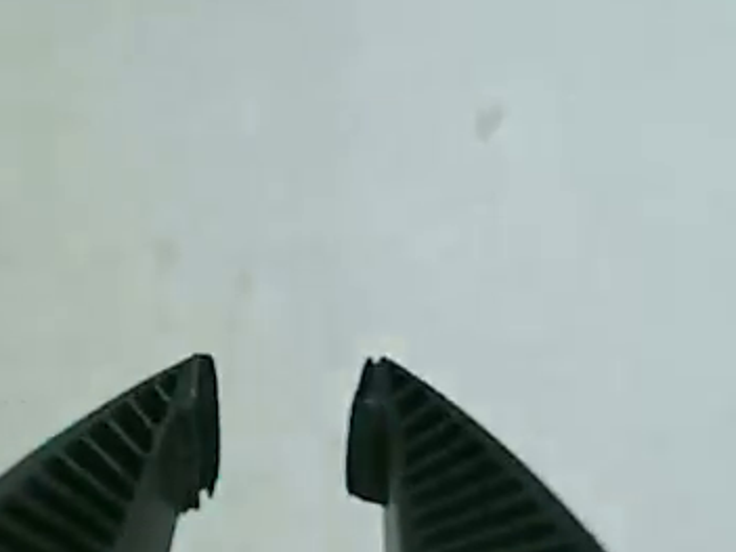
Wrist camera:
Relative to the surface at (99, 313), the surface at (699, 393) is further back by seven centimetres.
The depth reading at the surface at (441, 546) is ten centimetres.
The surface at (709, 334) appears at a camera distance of forty-two centimetres.
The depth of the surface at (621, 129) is forty-five centimetres.
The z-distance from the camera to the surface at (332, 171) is thirty-nine centimetres.
